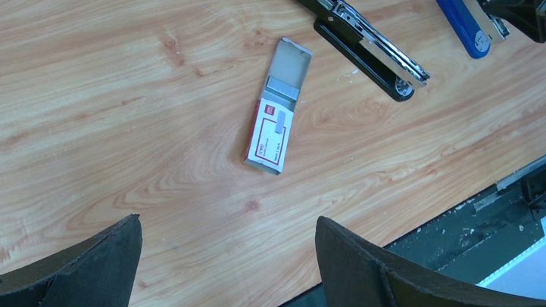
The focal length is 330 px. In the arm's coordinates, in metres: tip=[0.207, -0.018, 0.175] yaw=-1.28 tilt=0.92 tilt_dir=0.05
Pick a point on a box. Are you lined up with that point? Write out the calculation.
Box: pixel (290, 62)
Where the gripper would land if it went straight down: (173, 200)
Offset right in the image ≈ 0.119 m
Offset up in the image ≈ 0.145 m
Image right, in the arm's axes = (cos(yaw), sin(yaw)) = (cos(-1.28), sin(-1.28)) = (0.287, -0.958)
Image up, in the arm's axes = (-sin(yaw), cos(yaw)) = (0.958, 0.287)
Move = offset right · image right + offset up · image up = 0.119 · (0.287, -0.958) + 0.145 · (0.958, 0.287) = (0.173, -0.072) m
Goal = tip + move = (0.207, -0.018) + (0.173, -0.072) = (0.380, -0.090) m
Distance to move = √(0.173² + (-0.072)²) = 0.187 m
Lined up (within 0.02 m)? 0.187 ≥ 0.02, so no
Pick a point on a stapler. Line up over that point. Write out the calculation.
Stapler: pixel (395, 72)
Where the gripper would land if it went straight down: (173, 200)
Offset right in the image ≈ 0.246 m
Offset up in the image ≈ 0.147 m
Image right, in the arm's axes = (cos(yaw), sin(yaw)) = (cos(-1.28), sin(-1.28)) = (0.287, -0.958)
Image up, in the arm's axes = (-sin(yaw), cos(yaw)) = (0.958, 0.287)
Move = offset right · image right + offset up · image up = 0.246 · (0.287, -0.958) + 0.147 · (0.958, 0.287) = (0.211, -0.193) m
Goal = tip + move = (0.207, -0.018) + (0.211, -0.193) = (0.418, -0.211) m
Distance to move = √(0.211² + (-0.193)²) = 0.286 m
Lined up before the move (within 0.02 m)? 0.286 ≥ 0.02, so no
